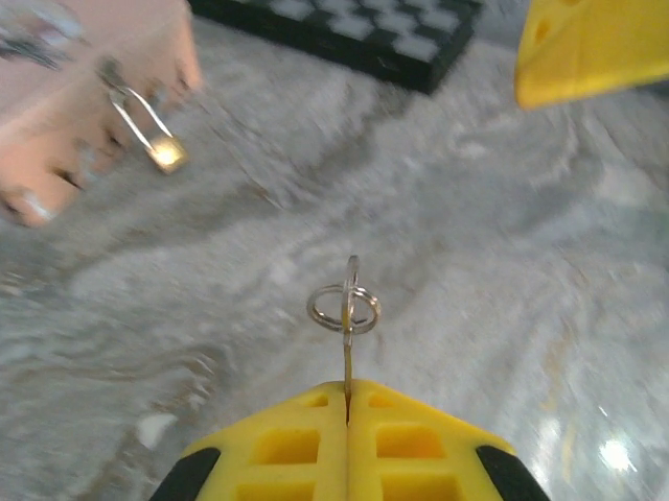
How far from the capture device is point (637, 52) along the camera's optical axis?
11.6 cm

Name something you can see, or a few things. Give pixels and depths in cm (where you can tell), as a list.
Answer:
- small split ring [343, 308]
- padlock [159, 149]: 36.0 cm
- key [347, 344]

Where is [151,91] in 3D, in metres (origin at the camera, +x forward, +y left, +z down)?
(0.386, 0.172, -0.152)

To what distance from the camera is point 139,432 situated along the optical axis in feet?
0.785

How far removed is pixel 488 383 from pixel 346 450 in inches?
9.17

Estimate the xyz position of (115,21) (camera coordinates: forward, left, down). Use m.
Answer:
(0.347, 0.185, -0.196)

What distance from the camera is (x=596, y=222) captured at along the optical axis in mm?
355

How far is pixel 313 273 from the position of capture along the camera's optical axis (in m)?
0.311

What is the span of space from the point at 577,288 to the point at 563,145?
17.9 centimetres

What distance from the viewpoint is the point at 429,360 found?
0.274m

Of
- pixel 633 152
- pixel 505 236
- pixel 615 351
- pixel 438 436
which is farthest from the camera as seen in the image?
pixel 633 152

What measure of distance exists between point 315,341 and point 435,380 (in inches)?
3.28

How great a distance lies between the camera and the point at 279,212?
347 mm

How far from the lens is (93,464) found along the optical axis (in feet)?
0.747

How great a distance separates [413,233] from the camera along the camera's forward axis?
0.336 m

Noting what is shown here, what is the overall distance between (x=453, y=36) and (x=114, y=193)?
15.51 inches

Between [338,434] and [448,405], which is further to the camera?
[448,405]

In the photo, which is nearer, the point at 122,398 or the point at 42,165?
the point at 122,398
